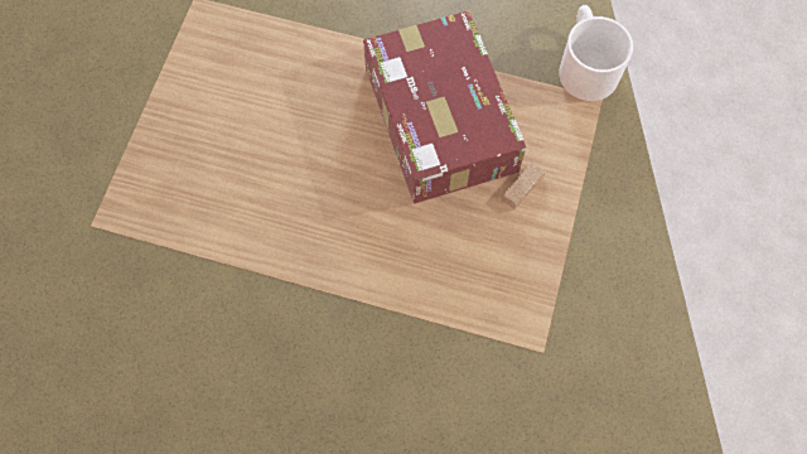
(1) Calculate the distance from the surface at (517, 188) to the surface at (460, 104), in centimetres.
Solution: Approximately 13 centimetres
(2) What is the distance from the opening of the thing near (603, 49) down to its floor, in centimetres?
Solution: Approximately 7 centimetres
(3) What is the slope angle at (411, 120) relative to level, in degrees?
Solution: Approximately 0°
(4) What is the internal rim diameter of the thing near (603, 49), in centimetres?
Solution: Approximately 8 centimetres
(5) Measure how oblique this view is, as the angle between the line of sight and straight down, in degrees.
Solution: Approximately 21°
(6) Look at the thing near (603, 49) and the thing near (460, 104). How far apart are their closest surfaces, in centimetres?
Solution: Approximately 10 centimetres
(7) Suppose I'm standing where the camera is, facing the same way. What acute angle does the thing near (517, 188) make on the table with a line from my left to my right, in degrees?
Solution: Approximately 50°
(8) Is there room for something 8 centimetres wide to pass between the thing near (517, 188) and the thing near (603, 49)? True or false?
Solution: True
